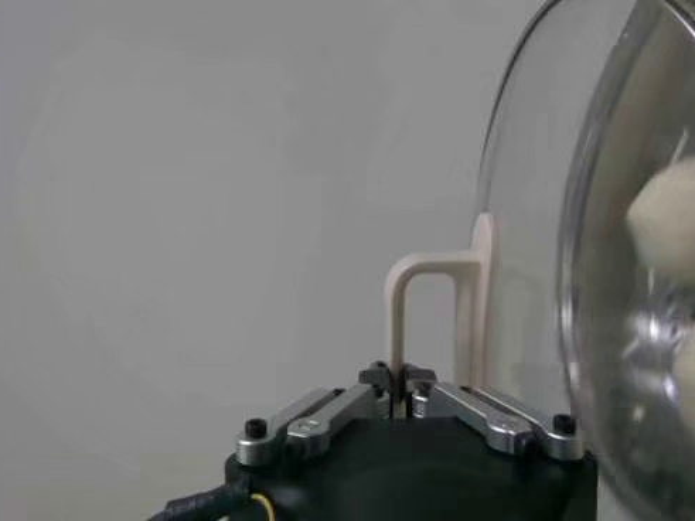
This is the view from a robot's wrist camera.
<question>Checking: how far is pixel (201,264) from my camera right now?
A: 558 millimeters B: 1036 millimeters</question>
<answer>A</answer>
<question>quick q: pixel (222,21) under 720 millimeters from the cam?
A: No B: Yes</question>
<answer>B</answer>
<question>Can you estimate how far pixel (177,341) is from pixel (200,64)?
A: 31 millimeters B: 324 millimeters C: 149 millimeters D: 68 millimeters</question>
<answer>B</answer>
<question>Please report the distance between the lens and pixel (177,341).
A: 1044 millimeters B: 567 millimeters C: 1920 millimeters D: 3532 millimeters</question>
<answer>B</answer>
